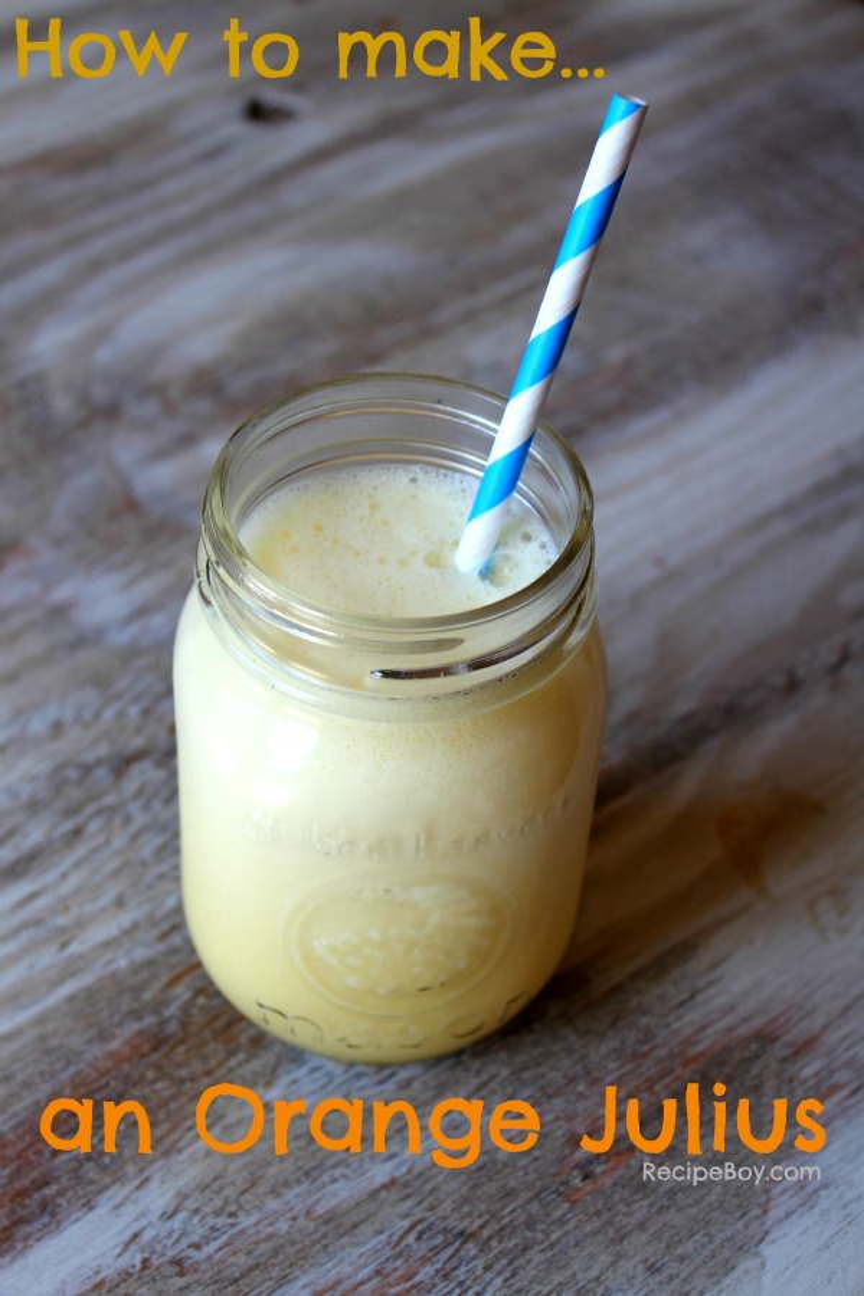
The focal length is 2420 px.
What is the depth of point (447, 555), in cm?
45.9
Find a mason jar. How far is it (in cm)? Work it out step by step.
Position in the image: (382, 749)
Edge pixels: (382, 1060), (388, 375)
Size in pixels = √((388 − 382)² + (1060 − 375)²) = 685 px
Physical size ≈ 12.8 cm
Distance = focal length × physical size ÷ size in pixels = 2420 × 12.8 ÷ 685 = 45.2 cm
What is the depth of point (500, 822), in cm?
44.7
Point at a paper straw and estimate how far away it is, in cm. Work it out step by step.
Position in the image: (552, 329)
Edge pixels: (465, 570), (630, 100)
Size in pixels = √((630 − 465)² + (570 − 100)²) = 498 px
Physical size ≈ 8.6 cm
Distance = focal length × physical size ÷ size in pixels = 2420 × 8.6 ÷ 498 = 41.8 cm
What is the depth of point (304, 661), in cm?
43.1
